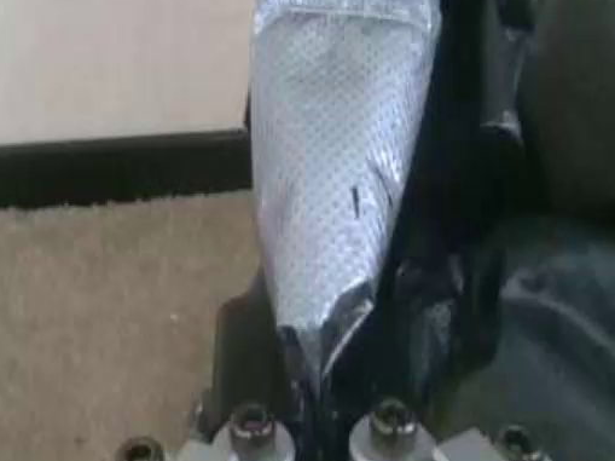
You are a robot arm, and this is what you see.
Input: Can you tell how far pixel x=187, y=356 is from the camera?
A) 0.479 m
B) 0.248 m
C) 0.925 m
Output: A)
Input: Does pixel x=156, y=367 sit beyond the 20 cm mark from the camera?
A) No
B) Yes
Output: B)
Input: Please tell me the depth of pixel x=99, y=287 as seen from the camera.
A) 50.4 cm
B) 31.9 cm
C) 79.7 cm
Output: A)
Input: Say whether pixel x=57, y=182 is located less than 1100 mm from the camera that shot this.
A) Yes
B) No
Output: A)
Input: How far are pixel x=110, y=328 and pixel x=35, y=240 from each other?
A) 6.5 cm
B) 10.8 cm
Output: B)
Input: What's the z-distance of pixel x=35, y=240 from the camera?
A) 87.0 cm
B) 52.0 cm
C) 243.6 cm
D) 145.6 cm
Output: B)
